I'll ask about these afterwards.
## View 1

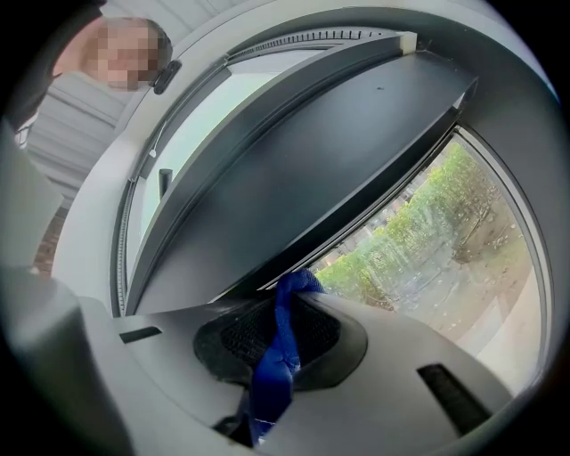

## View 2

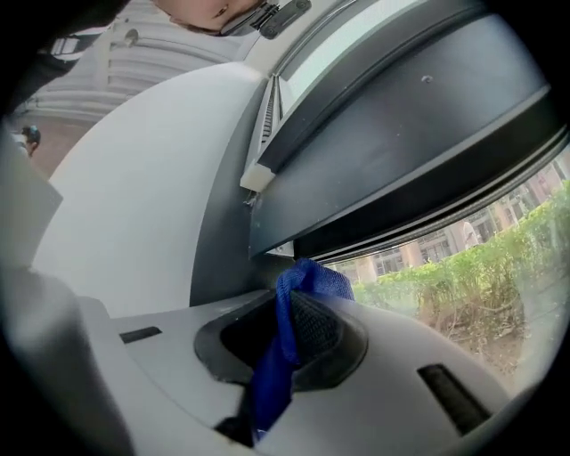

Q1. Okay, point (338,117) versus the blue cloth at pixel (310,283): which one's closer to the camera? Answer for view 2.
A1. Point (338,117)

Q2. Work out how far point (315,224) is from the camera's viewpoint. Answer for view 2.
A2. 7.1 cm

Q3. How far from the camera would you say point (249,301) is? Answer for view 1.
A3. 7.9 cm

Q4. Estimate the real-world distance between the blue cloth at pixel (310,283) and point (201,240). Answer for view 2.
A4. 9.9 cm

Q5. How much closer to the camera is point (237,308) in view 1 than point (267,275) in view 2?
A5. 6.4 cm

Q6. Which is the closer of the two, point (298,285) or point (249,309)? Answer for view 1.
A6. Point (249,309)

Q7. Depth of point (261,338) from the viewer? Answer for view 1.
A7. 7.9 cm

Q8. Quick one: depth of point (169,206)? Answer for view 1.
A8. 8.3 cm

